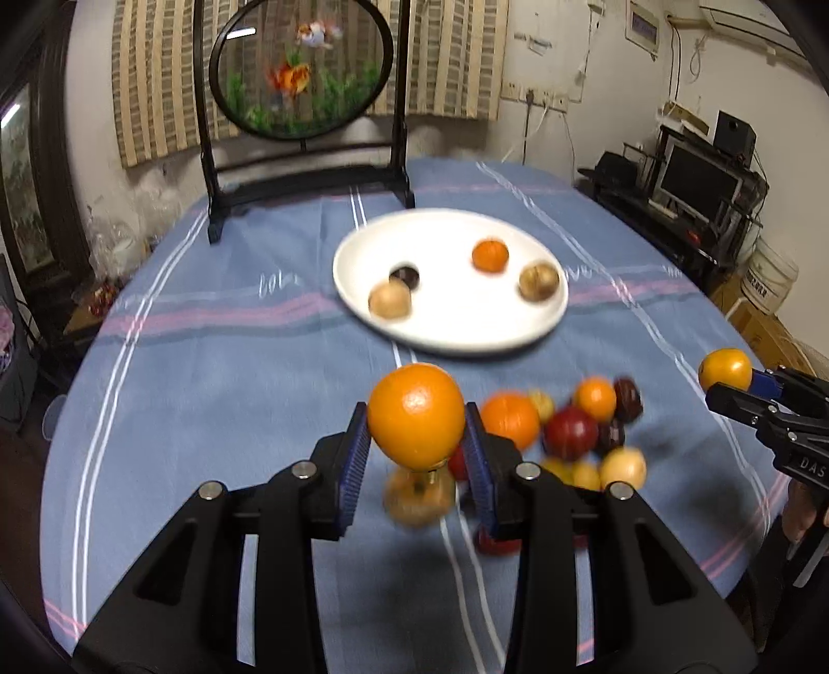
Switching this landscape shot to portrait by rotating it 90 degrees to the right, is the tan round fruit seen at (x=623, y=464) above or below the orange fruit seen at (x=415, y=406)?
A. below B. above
A. below
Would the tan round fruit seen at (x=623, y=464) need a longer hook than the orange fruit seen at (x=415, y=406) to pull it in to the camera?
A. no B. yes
B. yes
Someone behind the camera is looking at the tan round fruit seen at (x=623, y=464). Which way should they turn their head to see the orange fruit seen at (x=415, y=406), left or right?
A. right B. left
B. left
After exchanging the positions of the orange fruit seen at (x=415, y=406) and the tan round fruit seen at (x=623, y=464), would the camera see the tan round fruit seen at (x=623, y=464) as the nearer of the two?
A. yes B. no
A. yes
